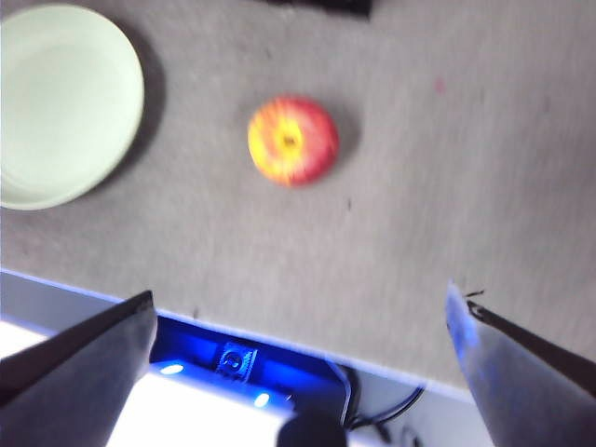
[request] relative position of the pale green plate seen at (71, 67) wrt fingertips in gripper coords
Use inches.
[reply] It's 9.0 inches to the left, 2.5 inches up and 12.8 inches forward.
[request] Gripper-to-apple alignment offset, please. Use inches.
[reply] 0.3 inches to the left and 0.8 inches up to line up with the apple.
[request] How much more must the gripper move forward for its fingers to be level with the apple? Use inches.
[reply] Approx. 8.1 inches.
